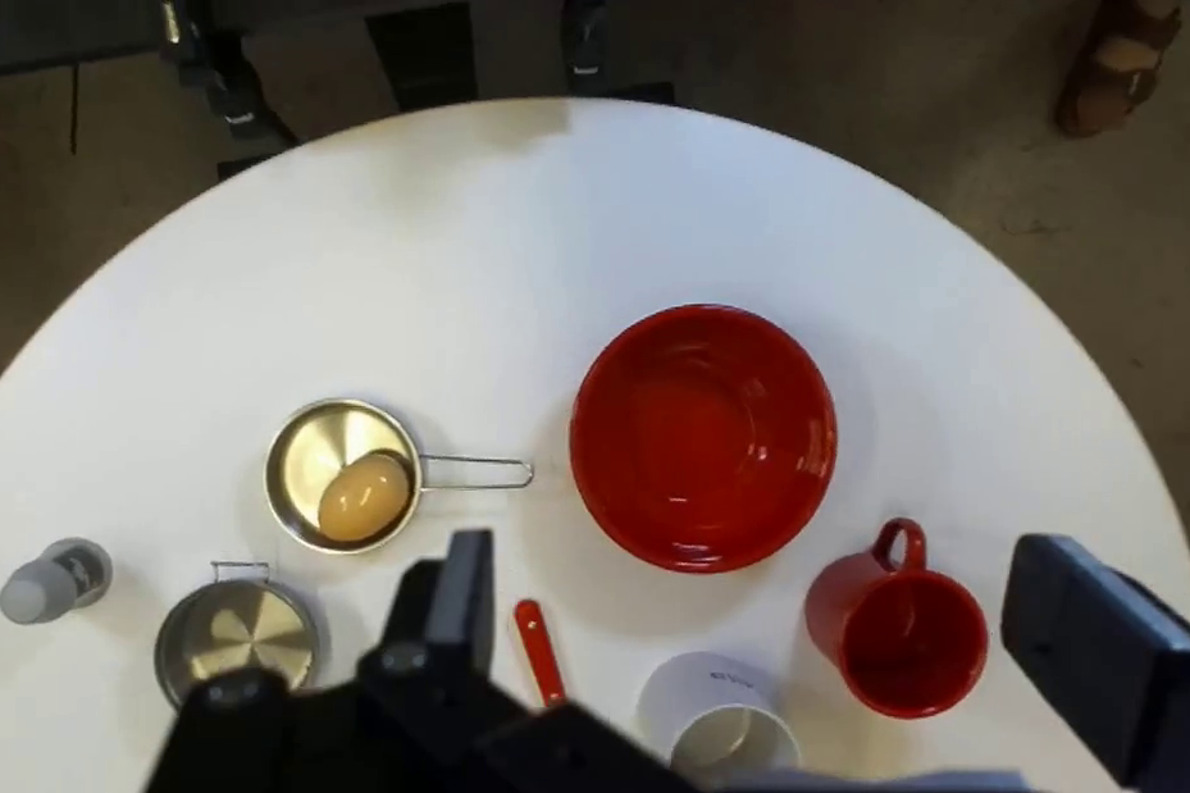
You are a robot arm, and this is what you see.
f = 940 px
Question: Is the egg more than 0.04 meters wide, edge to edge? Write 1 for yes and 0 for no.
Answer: 1

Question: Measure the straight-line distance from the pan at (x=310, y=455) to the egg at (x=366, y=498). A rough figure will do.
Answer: I'd say 0.05 meters.

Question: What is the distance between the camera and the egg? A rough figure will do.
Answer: The depth is 0.61 meters.

